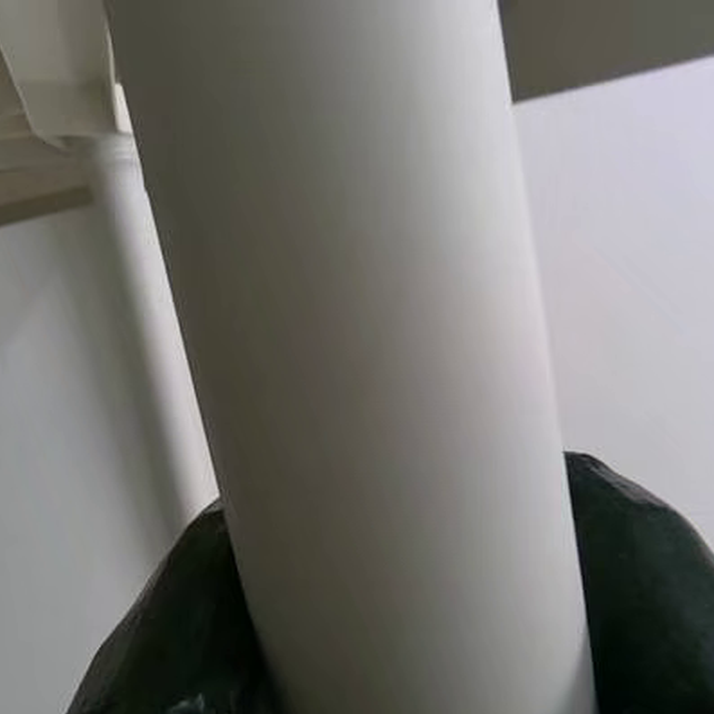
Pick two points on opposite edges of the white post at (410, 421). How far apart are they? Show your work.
Physical size ~ 3.2 cm
Edge pixels: (214, 452), (554, 399)
Size in the image = sqrt((554 - 214)**2 + (452 - 399)**2) = 344 px
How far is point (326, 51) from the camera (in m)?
0.056
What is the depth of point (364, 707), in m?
0.062
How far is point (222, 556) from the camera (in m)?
0.073
